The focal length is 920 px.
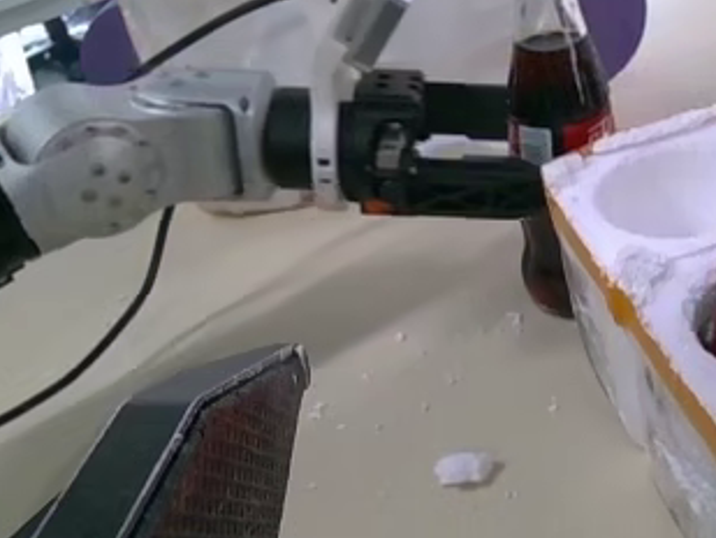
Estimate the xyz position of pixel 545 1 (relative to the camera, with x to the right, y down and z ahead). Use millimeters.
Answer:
(80, -113, 385)

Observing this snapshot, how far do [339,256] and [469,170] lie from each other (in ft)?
0.515

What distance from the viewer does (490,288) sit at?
1.608 feet

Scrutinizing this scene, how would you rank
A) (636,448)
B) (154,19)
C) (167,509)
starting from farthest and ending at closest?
(154,19) > (636,448) > (167,509)

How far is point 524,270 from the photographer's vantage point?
1.521ft

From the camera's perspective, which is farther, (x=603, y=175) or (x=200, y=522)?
(x=603, y=175)

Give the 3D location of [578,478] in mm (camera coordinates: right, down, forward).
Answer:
(91, 87, 366)

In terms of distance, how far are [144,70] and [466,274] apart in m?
0.213

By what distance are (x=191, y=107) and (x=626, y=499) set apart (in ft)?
0.824

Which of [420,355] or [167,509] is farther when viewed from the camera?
[420,355]

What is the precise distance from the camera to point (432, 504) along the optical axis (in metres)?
0.375

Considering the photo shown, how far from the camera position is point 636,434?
1.182 feet

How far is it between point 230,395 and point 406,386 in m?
0.365

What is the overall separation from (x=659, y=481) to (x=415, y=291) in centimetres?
19.8

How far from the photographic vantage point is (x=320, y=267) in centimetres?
54.3

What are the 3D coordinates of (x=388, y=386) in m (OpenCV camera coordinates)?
(0.016, 0.057, 0.445)

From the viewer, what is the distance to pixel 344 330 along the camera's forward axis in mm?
489

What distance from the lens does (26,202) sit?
41.0cm

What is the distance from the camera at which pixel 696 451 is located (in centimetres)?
28.2

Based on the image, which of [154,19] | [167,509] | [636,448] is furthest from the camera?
[154,19]

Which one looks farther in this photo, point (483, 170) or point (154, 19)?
point (154, 19)

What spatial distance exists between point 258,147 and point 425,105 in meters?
0.081

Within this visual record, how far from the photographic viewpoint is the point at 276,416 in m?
0.092
